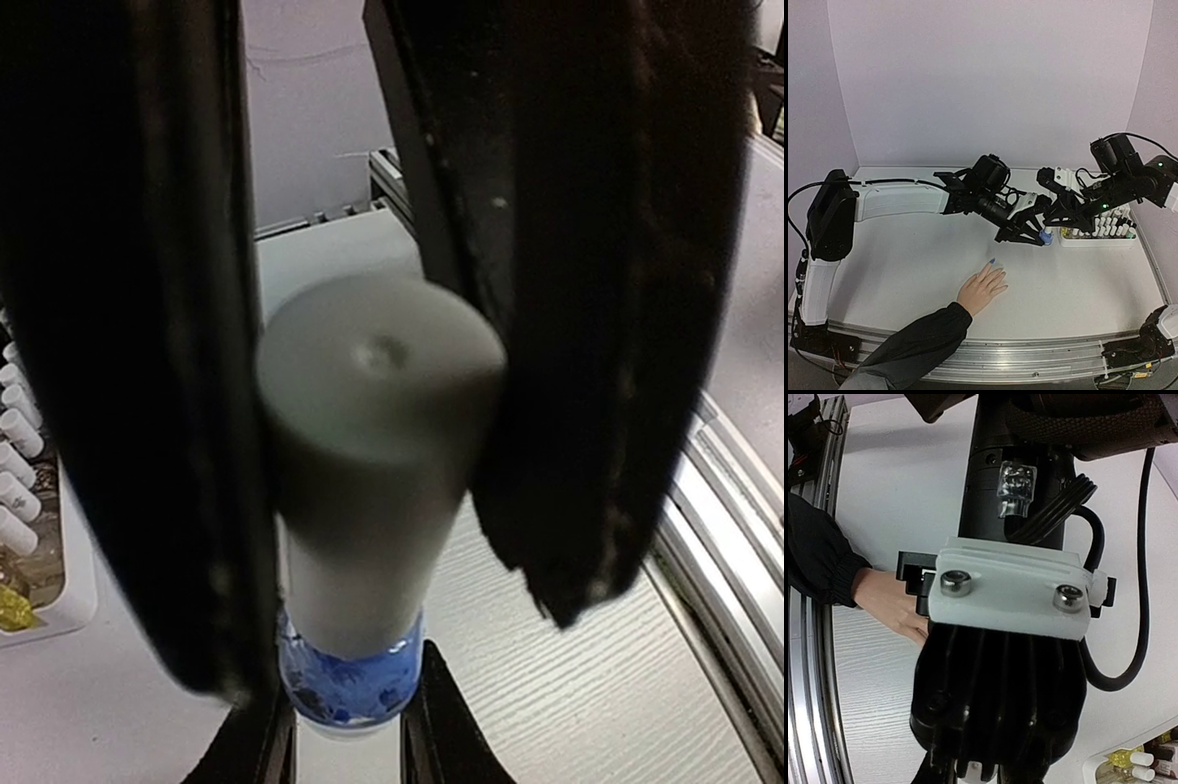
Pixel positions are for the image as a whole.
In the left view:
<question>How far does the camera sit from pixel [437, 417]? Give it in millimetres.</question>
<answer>38 millimetres</answer>
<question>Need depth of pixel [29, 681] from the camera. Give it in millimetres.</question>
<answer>236 millimetres</answer>
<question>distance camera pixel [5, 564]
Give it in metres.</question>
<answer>0.247 metres</answer>
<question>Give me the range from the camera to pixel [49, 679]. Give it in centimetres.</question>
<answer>23.9 centimetres</answer>
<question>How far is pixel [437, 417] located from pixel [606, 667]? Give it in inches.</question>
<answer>10.9 inches</answer>
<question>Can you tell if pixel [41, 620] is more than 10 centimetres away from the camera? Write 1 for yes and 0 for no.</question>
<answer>1</answer>
